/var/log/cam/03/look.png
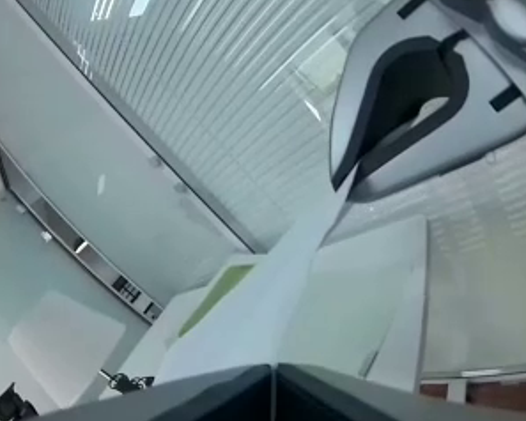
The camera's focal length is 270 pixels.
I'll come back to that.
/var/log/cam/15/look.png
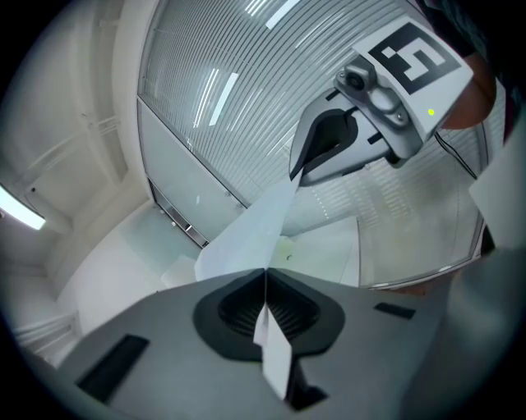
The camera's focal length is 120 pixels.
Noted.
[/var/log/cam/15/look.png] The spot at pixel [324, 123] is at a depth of 4 inches.
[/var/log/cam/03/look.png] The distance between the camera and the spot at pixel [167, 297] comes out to 54 inches.
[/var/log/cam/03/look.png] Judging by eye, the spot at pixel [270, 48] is 17 inches from the camera.
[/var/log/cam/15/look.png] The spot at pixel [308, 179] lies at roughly 5 inches from the camera.
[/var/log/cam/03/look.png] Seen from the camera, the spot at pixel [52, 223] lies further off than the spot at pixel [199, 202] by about 53 inches.
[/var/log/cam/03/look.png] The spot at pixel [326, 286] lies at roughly 19 inches from the camera.
